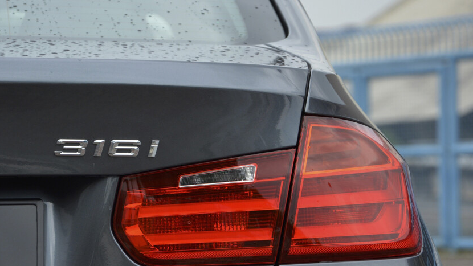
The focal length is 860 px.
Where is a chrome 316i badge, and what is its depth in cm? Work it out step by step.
Position in the image: (99, 147)
Edges: (54, 151), (157, 148)
Size in the image = √((157 − 54)² + (151 − 148)²) = 103 px
Physical size ≈ 14.1 cm
Depth = focal length × physical size ÷ size in the image = 860 × 14.1 ÷ 103 = 117.7 cm
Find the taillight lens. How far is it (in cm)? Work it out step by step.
Position in the image: (256, 203)
Edges: (115, 223), (411, 189)
Size in the image = √((411 − 115)² + (223 − 189)²) = 298 px
Physical size ≈ 42.3 cm
Depth = focal length × physical size ÷ size in the image = 860 × 42.3 ÷ 298 = 122.1 cm
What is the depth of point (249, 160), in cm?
120.3
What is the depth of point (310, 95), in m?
1.23
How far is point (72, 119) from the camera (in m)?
1.18
